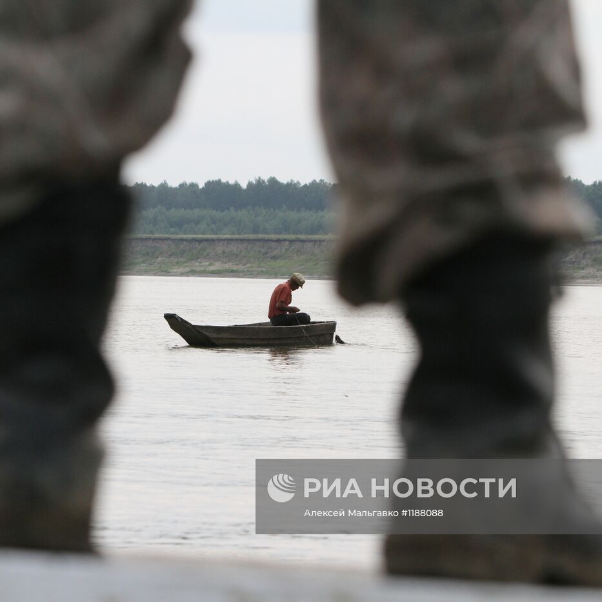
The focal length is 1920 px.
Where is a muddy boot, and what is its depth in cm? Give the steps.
Location: (34, 378)
Edge pixels: (4, 543), (72, 188)
Span in pixels = sqrt((72 - 4)^2 + (543 - 188)^2) = 361 px
Physical span: about 34.0 cm
Distance = focal length * physical span / span in pixels = 1920 * 34.0 / 361 = 180.8 cm
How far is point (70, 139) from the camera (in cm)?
178.7
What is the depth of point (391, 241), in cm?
179.4
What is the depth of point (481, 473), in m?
1.80
